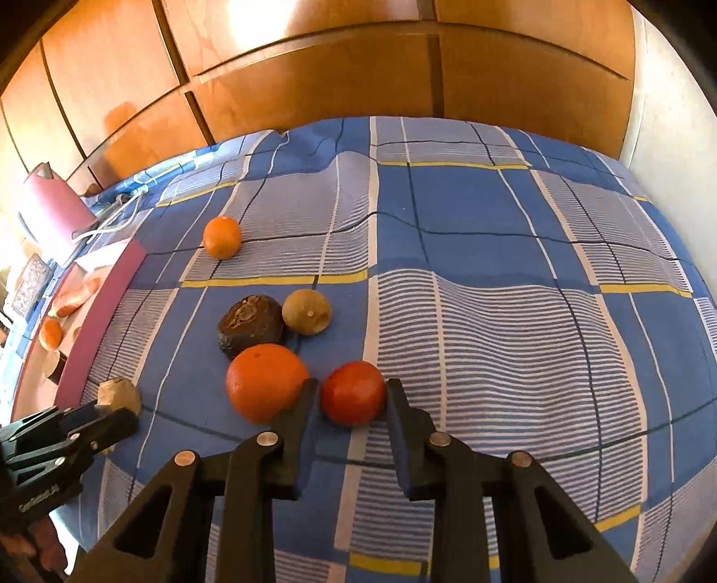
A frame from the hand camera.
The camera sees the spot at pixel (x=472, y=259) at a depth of 168 mm.
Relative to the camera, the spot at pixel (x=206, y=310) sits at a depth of 181 mm.
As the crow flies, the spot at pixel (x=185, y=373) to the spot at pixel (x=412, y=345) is 140 mm.
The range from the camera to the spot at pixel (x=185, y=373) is 151 mm.
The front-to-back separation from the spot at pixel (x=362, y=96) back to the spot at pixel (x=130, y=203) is 62 mm.
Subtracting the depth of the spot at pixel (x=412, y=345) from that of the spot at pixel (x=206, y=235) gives 64 mm.
